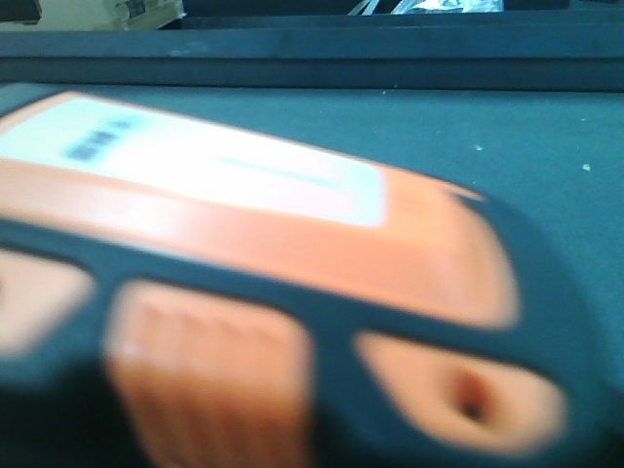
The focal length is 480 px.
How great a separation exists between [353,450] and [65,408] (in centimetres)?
3.2

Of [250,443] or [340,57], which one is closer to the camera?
[250,443]

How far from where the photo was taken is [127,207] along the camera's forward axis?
0.07 m

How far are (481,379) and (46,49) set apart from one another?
0.81 meters

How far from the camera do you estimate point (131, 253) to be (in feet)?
0.21

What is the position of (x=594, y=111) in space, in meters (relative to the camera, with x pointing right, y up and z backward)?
(0.320, 0.122, -0.550)

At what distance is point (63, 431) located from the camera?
54mm

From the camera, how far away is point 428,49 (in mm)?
612

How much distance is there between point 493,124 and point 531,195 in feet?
0.51

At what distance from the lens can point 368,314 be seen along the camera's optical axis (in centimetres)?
6.3

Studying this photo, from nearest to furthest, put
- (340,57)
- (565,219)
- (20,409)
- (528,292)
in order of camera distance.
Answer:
1. (20,409)
2. (528,292)
3. (565,219)
4. (340,57)

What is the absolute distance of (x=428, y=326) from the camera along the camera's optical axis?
0.209ft

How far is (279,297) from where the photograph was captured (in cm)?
6.3

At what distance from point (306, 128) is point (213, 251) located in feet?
1.65

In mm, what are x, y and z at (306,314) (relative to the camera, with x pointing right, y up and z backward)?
(0, -12, -62)

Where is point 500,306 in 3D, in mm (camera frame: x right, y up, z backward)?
(27, -12, -69)

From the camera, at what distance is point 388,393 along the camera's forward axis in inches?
2.23

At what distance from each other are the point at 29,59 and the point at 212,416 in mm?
821

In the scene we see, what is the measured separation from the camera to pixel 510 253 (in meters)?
0.08

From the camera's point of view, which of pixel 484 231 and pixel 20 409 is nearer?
pixel 20 409

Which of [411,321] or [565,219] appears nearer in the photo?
[411,321]

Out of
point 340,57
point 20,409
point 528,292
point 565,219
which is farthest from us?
point 340,57
